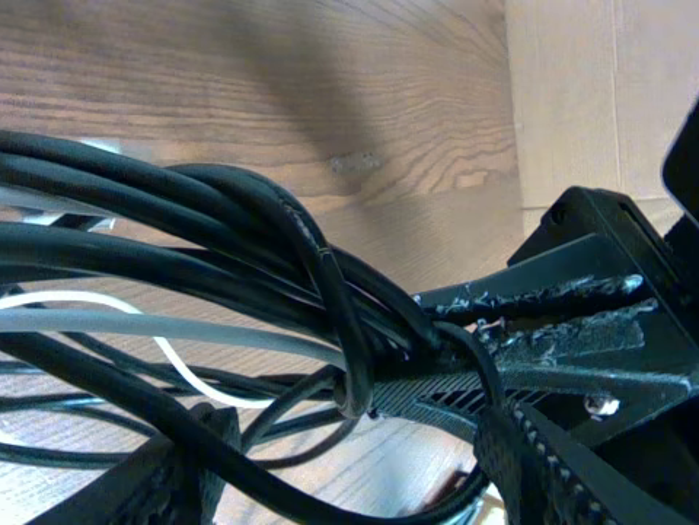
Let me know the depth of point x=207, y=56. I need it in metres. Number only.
0.340
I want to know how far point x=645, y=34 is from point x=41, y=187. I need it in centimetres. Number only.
88.0
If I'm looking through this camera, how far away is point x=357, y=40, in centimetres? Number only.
48.1
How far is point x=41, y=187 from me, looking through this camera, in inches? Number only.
3.3
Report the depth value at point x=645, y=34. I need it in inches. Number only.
28.0
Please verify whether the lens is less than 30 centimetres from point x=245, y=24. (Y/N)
N
